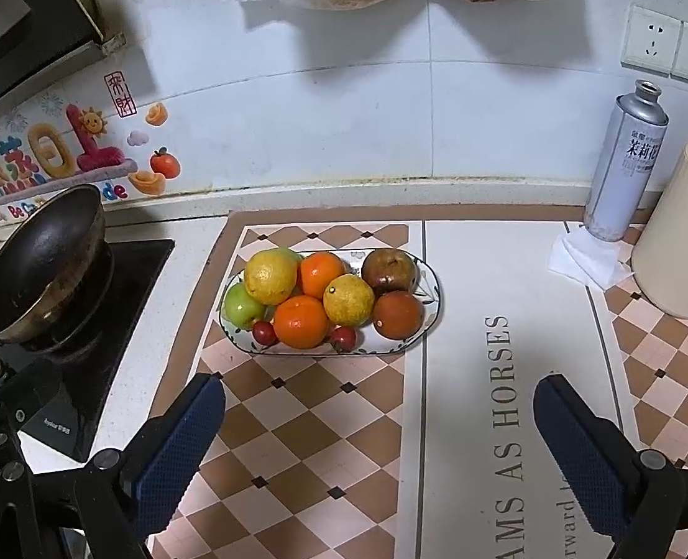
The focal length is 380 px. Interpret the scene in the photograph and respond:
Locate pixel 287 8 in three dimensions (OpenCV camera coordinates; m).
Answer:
(-0.076, -0.326, 0.378)

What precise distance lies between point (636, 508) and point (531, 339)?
39.6cm

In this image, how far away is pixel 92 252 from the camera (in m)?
0.457

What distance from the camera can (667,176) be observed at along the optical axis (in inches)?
17.90

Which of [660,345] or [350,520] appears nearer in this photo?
[350,520]

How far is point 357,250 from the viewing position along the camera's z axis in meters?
0.509

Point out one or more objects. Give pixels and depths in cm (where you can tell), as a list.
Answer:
- green apple (242, 306): 44.6 cm
- oval white plate (431, 284): 45.7 cm
- dark brown fruit (390, 270): 43.1 cm
- black wok (41, 269)
- spray can (626, 163): 38.1 cm
- yellow-green citrus (271, 274): 41.8 cm

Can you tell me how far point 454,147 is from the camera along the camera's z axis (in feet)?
1.676

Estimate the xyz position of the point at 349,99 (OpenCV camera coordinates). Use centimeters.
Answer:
(0.4, -24.0, 47.5)

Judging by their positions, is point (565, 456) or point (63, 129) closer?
point (565, 456)

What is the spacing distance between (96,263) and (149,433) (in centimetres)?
51.0

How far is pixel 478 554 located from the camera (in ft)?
0.903

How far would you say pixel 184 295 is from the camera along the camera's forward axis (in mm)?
546

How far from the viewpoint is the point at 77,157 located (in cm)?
58.8

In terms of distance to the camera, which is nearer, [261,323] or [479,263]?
[261,323]

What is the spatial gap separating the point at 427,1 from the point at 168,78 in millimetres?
371

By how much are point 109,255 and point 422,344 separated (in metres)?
0.498

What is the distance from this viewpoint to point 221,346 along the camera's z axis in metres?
0.478
